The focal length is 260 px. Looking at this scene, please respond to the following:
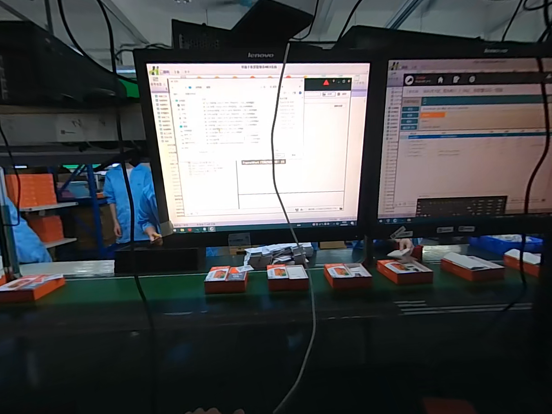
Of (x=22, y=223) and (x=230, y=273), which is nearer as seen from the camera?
(x=230, y=273)

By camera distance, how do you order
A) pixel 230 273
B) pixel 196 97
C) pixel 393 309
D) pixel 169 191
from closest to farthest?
pixel 196 97 < pixel 169 191 < pixel 393 309 < pixel 230 273

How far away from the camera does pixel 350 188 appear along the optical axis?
0.461m

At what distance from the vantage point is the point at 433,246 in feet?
5.633

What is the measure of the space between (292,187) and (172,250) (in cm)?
131.0

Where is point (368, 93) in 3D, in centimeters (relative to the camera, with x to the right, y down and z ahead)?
(14.9, -18.5, 41.8)

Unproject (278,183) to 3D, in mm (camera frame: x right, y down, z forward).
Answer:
(5, -42, 450)

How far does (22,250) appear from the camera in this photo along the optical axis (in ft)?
5.443

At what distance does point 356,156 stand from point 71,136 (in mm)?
507

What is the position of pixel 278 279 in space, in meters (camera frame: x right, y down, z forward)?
(0.012, 0.345, 1.227)

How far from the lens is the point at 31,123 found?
0.456m

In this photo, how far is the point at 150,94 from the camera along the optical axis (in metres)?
0.391

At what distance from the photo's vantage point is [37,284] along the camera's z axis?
4.070ft

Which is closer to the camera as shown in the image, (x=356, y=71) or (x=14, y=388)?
(x=356, y=71)

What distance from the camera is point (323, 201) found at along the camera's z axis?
467 millimetres

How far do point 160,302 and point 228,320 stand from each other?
432mm

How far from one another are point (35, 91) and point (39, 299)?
1.123 metres

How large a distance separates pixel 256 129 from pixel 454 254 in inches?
52.64

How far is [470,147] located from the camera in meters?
0.454

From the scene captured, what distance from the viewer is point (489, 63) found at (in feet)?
1.382

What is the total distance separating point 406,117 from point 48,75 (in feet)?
2.480

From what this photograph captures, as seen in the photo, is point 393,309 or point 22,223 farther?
point 22,223

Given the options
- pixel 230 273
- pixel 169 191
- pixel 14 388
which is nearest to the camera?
pixel 169 191
